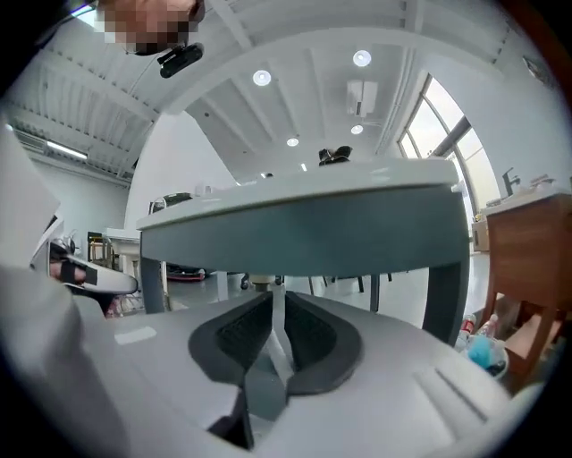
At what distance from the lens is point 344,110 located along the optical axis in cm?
421.8

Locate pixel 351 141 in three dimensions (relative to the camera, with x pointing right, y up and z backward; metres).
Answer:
(3.187, 3.961, -5.353)

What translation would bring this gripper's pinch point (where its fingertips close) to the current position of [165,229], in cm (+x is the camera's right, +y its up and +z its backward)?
(-21.6, 4.7, -10.2)

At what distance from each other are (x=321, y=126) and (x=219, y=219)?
7137mm

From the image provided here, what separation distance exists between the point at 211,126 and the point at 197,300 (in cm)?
703.1

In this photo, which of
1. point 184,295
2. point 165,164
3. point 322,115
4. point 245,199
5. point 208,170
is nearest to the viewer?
point 245,199

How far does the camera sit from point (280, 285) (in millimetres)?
1262

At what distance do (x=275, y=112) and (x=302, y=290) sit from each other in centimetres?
665.9

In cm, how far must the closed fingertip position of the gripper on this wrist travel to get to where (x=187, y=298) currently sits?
108.8

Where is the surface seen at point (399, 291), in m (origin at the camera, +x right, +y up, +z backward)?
(0.862, -0.482, -0.762)

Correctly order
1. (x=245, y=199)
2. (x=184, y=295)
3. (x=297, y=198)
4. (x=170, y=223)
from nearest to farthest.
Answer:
(x=297, y=198), (x=245, y=199), (x=170, y=223), (x=184, y=295)

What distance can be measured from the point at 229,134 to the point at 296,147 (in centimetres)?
336.9

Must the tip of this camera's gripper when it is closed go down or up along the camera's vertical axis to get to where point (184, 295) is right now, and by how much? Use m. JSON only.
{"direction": "down", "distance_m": 0.480}

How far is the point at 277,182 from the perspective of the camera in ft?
0.489

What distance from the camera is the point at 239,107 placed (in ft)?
14.502

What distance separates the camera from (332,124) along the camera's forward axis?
5.015 m

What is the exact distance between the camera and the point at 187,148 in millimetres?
2475

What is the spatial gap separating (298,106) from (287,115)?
2.360 feet

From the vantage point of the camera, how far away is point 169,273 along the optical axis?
46.03 inches

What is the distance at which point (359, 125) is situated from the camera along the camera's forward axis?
412.9cm

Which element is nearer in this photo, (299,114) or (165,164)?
(165,164)

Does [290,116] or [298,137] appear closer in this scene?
[290,116]

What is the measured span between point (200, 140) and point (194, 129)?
0.352 meters

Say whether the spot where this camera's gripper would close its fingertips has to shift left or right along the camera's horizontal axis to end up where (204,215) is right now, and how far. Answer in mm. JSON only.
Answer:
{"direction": "left", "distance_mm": 106}

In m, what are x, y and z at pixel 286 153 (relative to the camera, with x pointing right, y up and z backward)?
(0.139, 3.734, -6.447)

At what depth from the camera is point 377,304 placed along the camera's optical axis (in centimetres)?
37.6

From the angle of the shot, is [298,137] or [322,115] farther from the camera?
[298,137]
